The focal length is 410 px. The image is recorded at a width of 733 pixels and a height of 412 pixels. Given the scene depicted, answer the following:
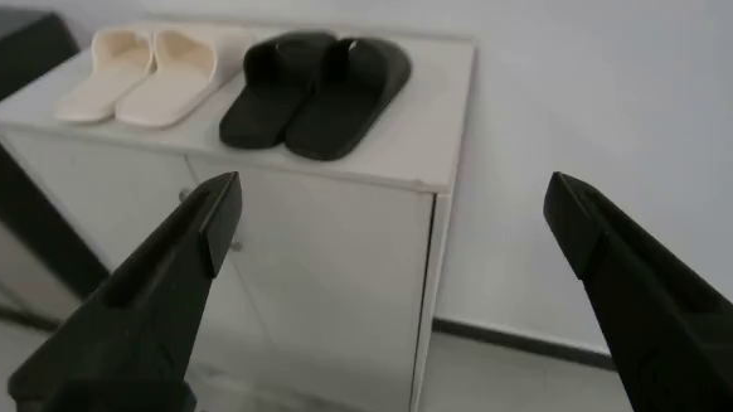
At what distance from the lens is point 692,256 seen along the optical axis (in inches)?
28.98

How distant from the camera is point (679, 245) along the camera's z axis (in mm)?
726

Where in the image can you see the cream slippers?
(137,73)

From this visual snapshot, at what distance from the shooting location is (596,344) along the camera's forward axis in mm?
983

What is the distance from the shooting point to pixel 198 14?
1.944ft

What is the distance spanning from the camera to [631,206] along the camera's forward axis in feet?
2.254
